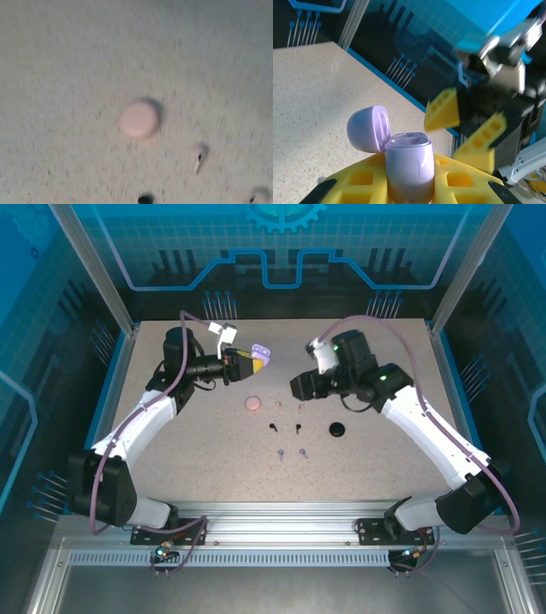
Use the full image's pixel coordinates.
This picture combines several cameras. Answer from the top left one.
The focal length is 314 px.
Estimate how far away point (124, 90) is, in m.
0.421
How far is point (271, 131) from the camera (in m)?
0.334
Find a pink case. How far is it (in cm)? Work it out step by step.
Location: (140, 118)
Opposite edges: (120, 120), (159, 120)
Size in the image = 159 - 120 = 39 px
Actual size ~ 4.7 cm
Distance = focal length * actual size / size in the image = 314 * 4.7 / 39 = 37.8 cm
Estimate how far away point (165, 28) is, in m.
0.429
